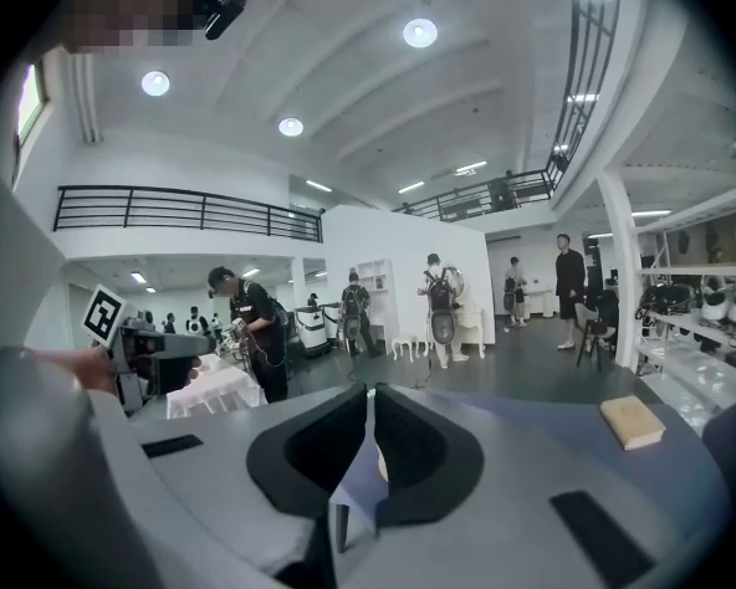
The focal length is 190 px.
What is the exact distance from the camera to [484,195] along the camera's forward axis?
13.720 ft

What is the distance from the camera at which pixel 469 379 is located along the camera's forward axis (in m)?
2.15

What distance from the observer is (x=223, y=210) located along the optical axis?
3.25 m

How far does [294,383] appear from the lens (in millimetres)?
2702

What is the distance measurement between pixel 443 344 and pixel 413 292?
131.9 centimetres

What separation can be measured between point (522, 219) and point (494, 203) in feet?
3.06

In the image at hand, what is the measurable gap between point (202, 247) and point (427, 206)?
221.25 inches

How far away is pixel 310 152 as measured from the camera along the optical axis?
4912 millimetres

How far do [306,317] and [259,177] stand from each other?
3.76 m

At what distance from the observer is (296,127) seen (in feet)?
10.07

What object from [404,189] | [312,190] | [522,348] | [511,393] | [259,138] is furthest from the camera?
[404,189]

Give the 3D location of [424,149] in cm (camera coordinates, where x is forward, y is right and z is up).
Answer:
(537.4, 196.4, 507.8)

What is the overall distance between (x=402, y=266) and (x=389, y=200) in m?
5.85

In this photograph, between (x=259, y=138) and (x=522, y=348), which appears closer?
(x=522, y=348)

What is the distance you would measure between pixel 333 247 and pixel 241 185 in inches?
109.06

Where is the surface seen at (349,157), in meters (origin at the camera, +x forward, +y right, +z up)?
(5.718, -0.666, 4.885)

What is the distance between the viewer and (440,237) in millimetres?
3290

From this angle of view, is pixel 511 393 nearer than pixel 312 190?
Yes

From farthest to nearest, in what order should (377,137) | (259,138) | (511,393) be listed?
(377,137) → (259,138) → (511,393)

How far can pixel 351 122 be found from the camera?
4.24m

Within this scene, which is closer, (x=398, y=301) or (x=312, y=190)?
(x=398, y=301)

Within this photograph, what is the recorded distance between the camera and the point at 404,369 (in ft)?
9.19

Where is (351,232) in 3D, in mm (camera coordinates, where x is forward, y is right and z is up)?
(4371, -411, 1488)
